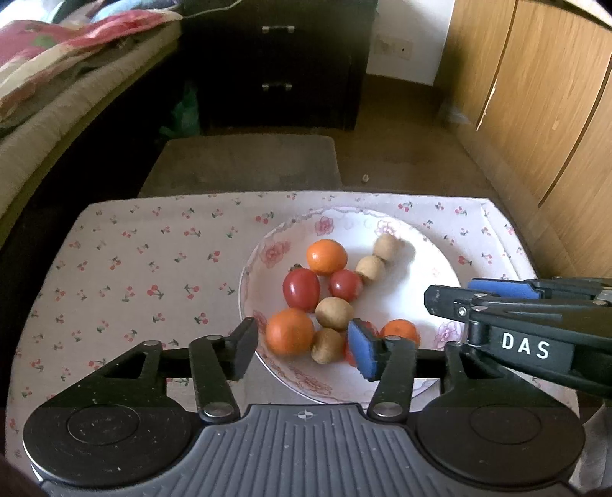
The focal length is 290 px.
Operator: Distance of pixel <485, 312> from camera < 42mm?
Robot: No
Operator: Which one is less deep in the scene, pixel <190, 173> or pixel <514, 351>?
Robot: pixel <514, 351>
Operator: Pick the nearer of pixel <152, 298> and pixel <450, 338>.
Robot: pixel <450, 338>
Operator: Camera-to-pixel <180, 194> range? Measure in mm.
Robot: 344
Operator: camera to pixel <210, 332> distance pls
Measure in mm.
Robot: 227
